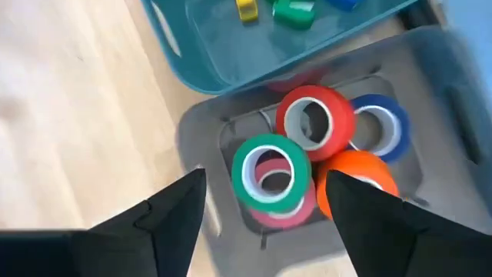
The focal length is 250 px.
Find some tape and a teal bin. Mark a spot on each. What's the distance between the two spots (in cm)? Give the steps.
Tape: pixel (265, 201), depth ~ 19.1 cm
Teal bin: pixel (227, 54), depth ~ 24.9 cm
Offset across the image ~ 13.5 cm
Depth offset = 24.9 - 19.1 = 5.8 cm
Distance = sqrt(offset across the image**2 + depth offset**2) = sqrt(13.5**2 + 5.8**2) = 14.7 cm
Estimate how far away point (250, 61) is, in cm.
24.6
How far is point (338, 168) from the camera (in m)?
0.20
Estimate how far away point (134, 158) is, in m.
0.27
